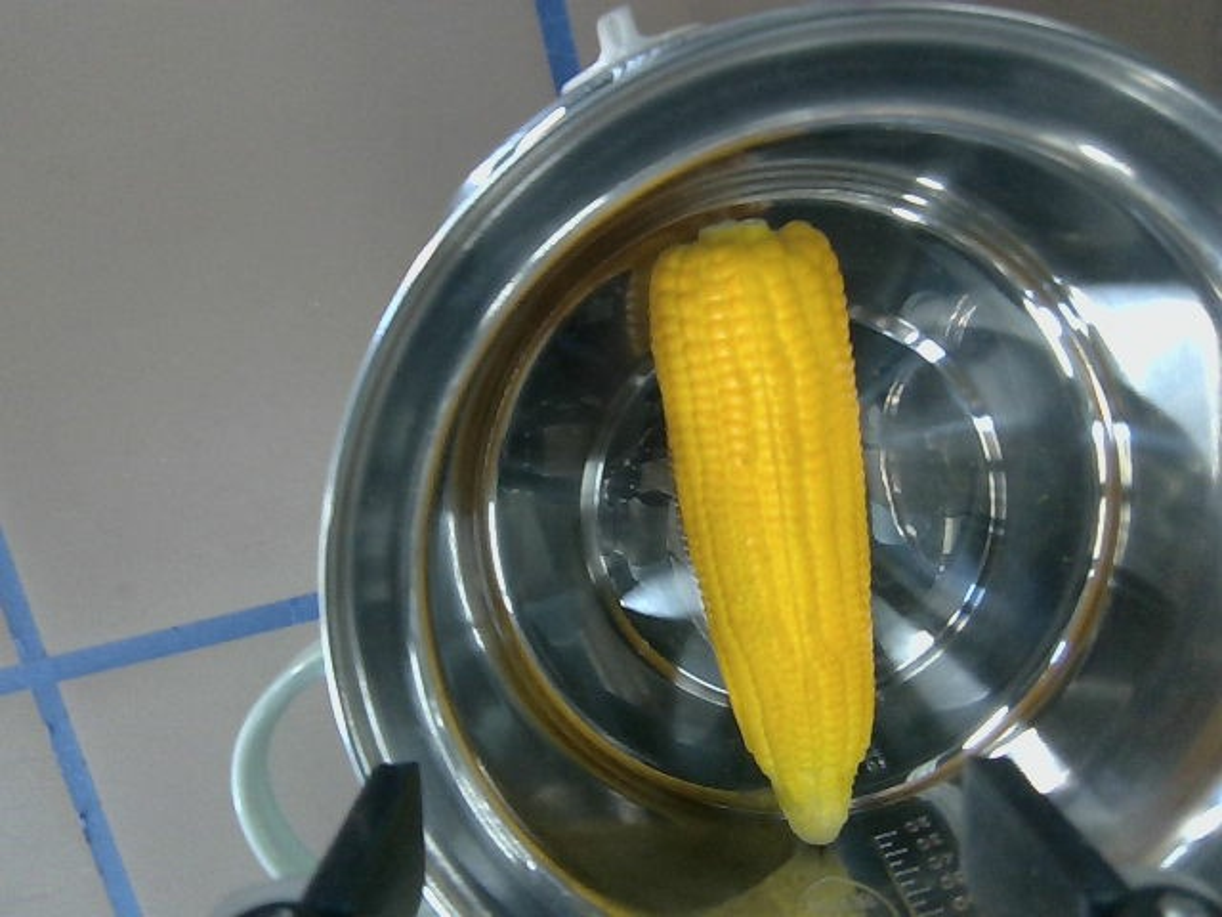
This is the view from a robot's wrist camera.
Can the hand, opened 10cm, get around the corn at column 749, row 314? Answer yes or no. yes
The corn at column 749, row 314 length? roughly 17.1cm
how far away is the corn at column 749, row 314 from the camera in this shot roughly 21.7cm
